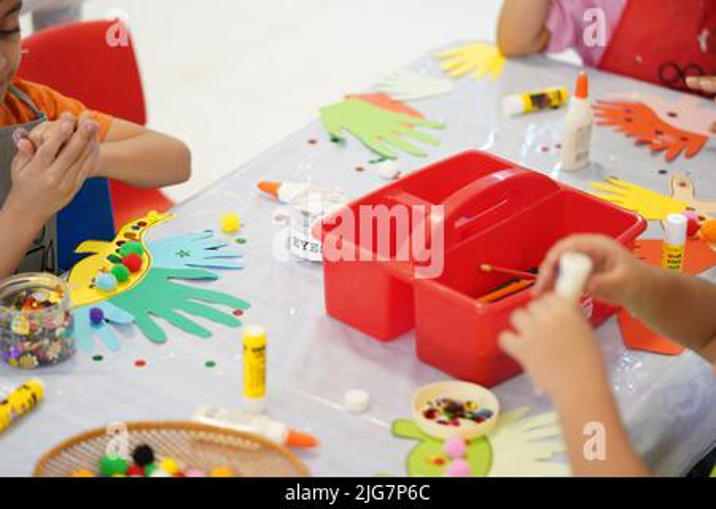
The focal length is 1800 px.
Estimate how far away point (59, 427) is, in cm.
138.5
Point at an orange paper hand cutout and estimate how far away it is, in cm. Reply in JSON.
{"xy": [649, 129], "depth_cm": 187.8}
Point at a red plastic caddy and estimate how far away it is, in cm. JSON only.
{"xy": [446, 272], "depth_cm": 147.3}
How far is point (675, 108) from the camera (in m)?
1.930
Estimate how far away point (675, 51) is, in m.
2.073
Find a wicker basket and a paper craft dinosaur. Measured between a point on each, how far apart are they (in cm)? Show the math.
Wicker basket: pixel (177, 447), depth ≈ 134.5 cm
Paper craft dinosaur: pixel (151, 285), depth ≈ 155.6 cm
Difference in the image plane ≈ 12.6 cm
Depth difference = 155.6 - 134.5 = 21.1 cm
Total distance = √(difference in the image plane² + depth difference²) = √(12.6² + 21.1²) = 24.6 cm
